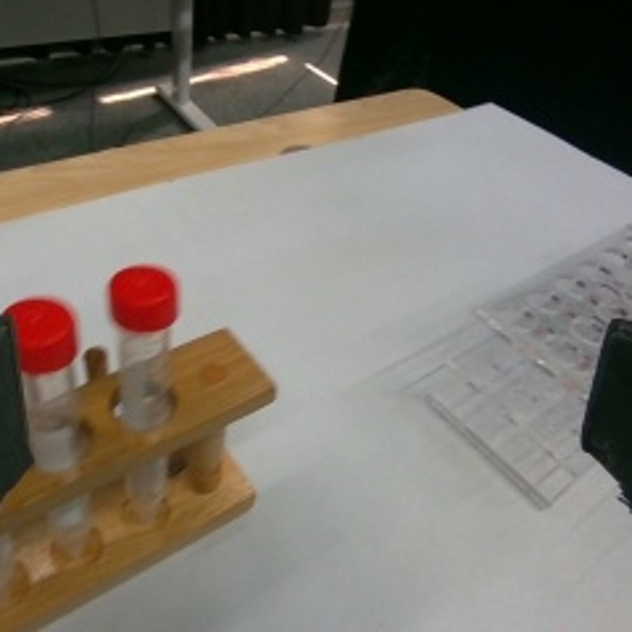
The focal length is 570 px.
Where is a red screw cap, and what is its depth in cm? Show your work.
Position in the image: (43, 314)
Opposite edges: (36, 299), (55, 370)
Size in pixels = √((55 - 36)² + (370 - 299)²) = 73 px
True size ≈ 2.0 cm
Depth = focal length · true size / size in pixels = 570 · 2.0 / 73 = 15.6 cm
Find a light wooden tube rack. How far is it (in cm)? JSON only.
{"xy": [219, 383], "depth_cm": 20.4}
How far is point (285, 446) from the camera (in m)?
0.29
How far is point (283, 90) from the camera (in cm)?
208.7
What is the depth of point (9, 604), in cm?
21.0
